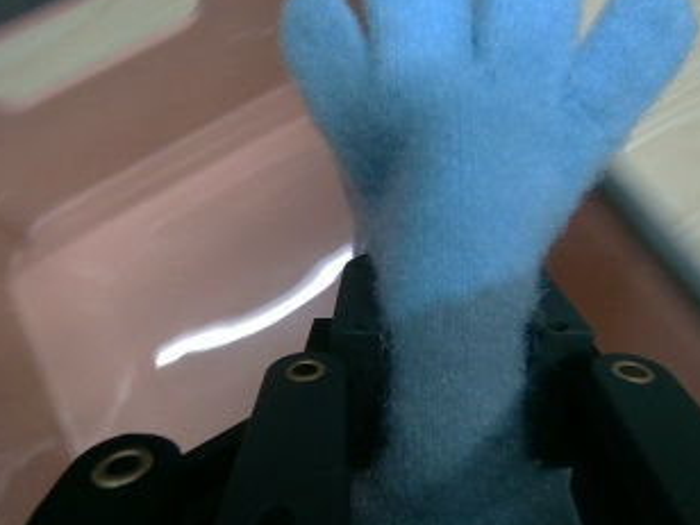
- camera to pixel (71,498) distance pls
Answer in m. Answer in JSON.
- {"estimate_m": 0.056}
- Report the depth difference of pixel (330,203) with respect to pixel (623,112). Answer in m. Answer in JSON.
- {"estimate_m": 0.114}
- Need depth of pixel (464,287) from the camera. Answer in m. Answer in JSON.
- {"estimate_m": 0.084}
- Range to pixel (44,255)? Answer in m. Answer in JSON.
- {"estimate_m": 0.226}
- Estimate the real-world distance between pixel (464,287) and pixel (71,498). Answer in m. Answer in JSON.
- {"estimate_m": 0.061}
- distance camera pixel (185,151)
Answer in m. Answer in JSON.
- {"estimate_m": 0.230}
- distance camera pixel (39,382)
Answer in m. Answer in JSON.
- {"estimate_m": 0.207}
